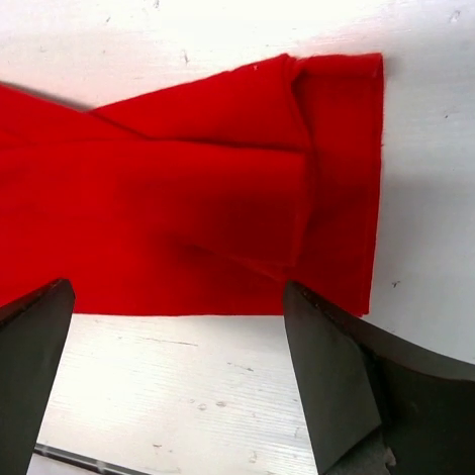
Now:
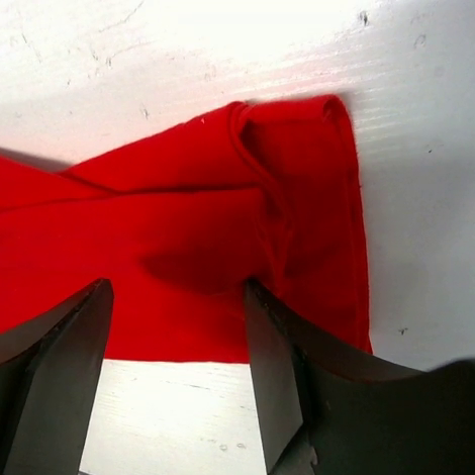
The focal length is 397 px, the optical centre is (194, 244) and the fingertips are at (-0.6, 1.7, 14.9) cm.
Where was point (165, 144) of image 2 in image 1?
[209, 90]
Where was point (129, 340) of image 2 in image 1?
[124, 292]
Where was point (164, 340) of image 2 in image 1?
[162, 292]
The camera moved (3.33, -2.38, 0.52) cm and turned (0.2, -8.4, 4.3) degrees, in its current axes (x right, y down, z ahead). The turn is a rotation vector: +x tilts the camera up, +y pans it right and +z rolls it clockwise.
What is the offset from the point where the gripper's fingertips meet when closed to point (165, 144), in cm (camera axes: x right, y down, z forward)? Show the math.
Same point in image 1: (209, 90)
Lens distortion: small
With the camera's turn undone = (209, 90) rotated by (-0.2, 8.4, -4.3) degrees = (256, 86)
Disparity in x = 256 − 165 = 91 px
Pixels from centre = 256 − 194 = 62 px
Depth = (focal length × move right − pixels from centre × move ahead) ÷ disparity = (397 × 3.33 − 62 × 0.52) ÷ 91 = (1322.01 − 32.24) ÷ 91 = 1289.77 ÷ 91 = 14.2 cm
Right of the camera = (x − centre x) × depth ÷ focal length = (165 − 194) × 14.2 ÷ 397 = -1.0 cm
Down from the camera = (y − centre y) × depth ÷ focal length = (144 − 244) × 14.2 ÷ 397 = -3.6 cm
From the fingertips = (right, down, depth) − fingertips = (-1.0, -3.6, 14.2) − (-0.6, 1.7, 14.9) = (-0.4, -5.3, -0.7) cm
Between the fingers? no
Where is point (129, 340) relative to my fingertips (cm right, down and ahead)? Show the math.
Same point in image 1: (124, 292)
Lens distortion: small
With the camera's turn undone = (124, 292) rotated by (-0.2, 8.4, -4.3) degrees = (187, 296)
Disparity in x = 187 − 129 = 58 px
Pixels from centre = 187 − 194 = -7 px
Depth = (focal length × move right − pixels from centre × move ahead) ÷ disparity = (397 × 3.33 − (-7) × 0.52) ÷ 58 = (1322.01 − (-3.64)) ÷ 58 = 1325.65 ÷ 58 = 22.9 cm
Right of the camera = (x − centre x) × depth ÷ focal length = (129 − 194) × 22.9 ÷ 397 = -3.7 cm
Down from the camera = (y − centre y) × depth ÷ focal length = (340 − 244) × 22.9 ÷ 397 = 5.5 cm
From the fingertips = (right, down, depth) − fingertips = (-3.7, 5.5, 22.9) − (-0.6, 1.7, 14.9) = (-3.1, 3.8, 8.0) cm
Between the fingers? no
